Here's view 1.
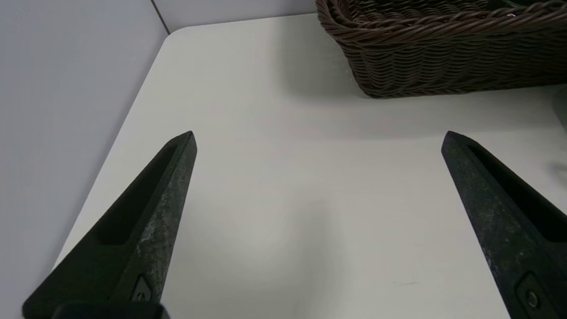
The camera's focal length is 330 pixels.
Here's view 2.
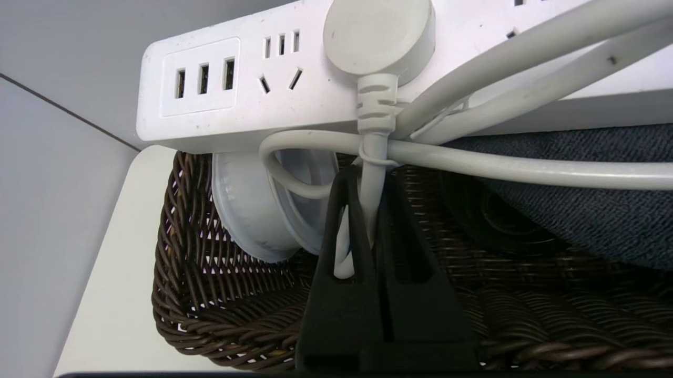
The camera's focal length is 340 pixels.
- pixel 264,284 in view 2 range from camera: 9 in
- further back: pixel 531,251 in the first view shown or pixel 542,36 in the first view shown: pixel 542,36 in the first view shown
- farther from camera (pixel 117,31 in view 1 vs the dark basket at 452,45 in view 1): pixel 117,31 in view 1
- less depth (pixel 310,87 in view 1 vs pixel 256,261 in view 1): pixel 256,261 in view 1
